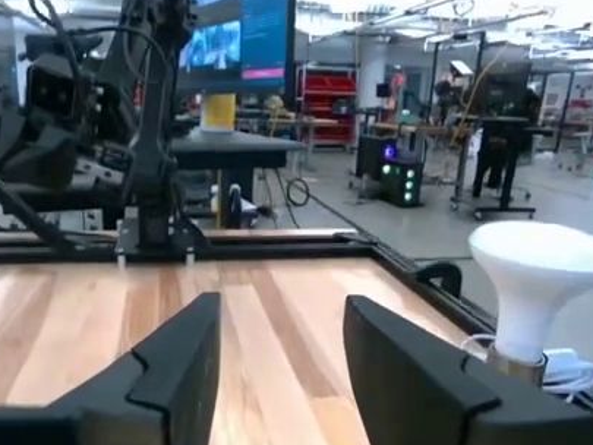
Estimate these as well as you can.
Where along the depth axis is the point at [229, 431], counting from the camera (metres)? 0.38 m.
What is the distance between the point at [229, 431] and the point at [533, 205], measured point to point (metres)? 5.52 m.
Checking: how far is the point at [13, 293] from my camera right now (metres)? 0.58 m.
How far away from the viewer does the point at [533, 205] sit (metres)? 5.28 m.
